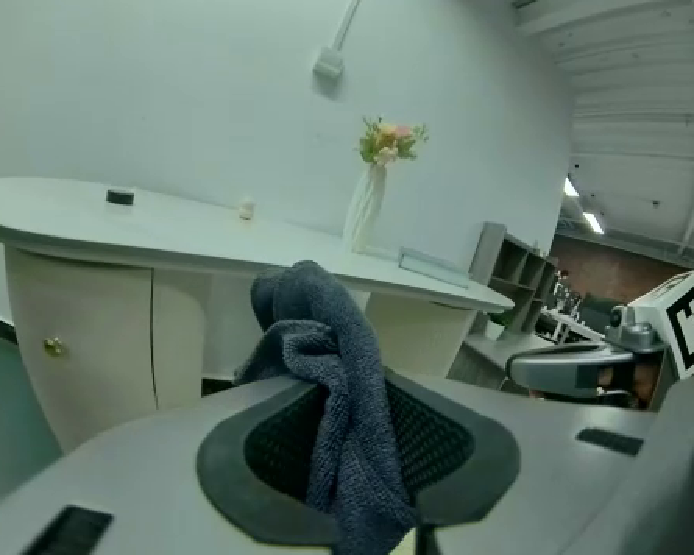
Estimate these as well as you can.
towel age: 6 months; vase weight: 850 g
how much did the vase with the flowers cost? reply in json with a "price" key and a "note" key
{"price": null, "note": "can't tell the price from the photo"}

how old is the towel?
the towel is 6 months old.

The surface at [306, 208] nearer to the lens than the surface at [145, 364]?
No

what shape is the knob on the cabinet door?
round

Looking at this photo, what's the depth of the cloth at [337, 407]?
Approx. 0.094 m

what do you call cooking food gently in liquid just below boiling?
simmering

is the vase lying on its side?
no, it's upright

